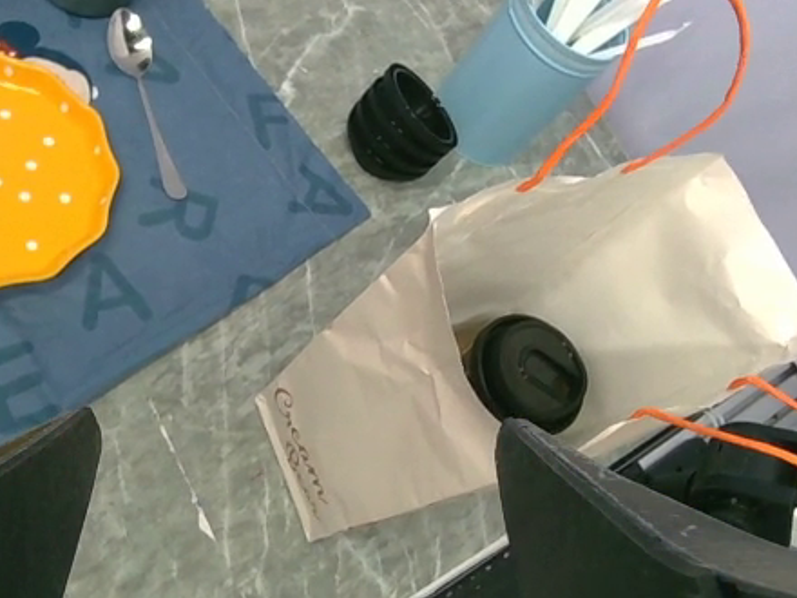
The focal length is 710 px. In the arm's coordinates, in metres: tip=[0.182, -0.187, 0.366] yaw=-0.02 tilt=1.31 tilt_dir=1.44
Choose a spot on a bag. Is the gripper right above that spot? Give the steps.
Bag: at (654, 267)
Spot straight below the gripper: (101, 572)
Offset right in the picture ≈ 0.289 m
Offset up in the picture ≈ 0.181 m
Picture right, in the arm's axes = (cos(yaw), sin(yaw)) = (cos(-0.02), sin(-0.02)) = (1.000, -0.020)
Picture up, in the arm's axes = (-sin(yaw), cos(yaw)) = (0.020, 1.000)
Move = offset right * picture right + offset up * picture up = 0.289 * (1.000, -0.020) + 0.181 * (0.020, 1.000) = (0.293, 0.175) m
Target = tip + move = (0.182, -0.187) + (0.293, 0.175) = (0.475, -0.012) m
Length of the move = sqrt(0.293^2 + 0.175^2) = 0.341 m
Lined up (within 0.02 m)? 0.341 >= 0.02, so no
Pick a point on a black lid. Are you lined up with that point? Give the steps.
Black lid: at (526, 368)
Spot straight below the gripper: (101, 572)
Offset right in the picture ≈ 0.247 m
Offset up in the picture ≈ 0.135 m
Picture right, in the arm's axes = (cos(yaw), sin(yaw)) = (cos(-0.02), sin(-0.02)) = (1.000, -0.020)
Picture up, in the arm's axes = (-sin(yaw), cos(yaw)) = (0.020, 1.000)
Move = offset right * picture right + offset up * picture up = 0.247 * (1.000, -0.020) + 0.135 * (0.020, 1.000) = (0.250, 0.130) m
Target = tip + move = (0.182, -0.187) + (0.250, 0.130) = (0.432, -0.057) m
Length of the move = sqrt(0.250^2 + 0.130^2) = 0.282 m
Lined up (within 0.02 m)? 0.282 >= 0.02, so no
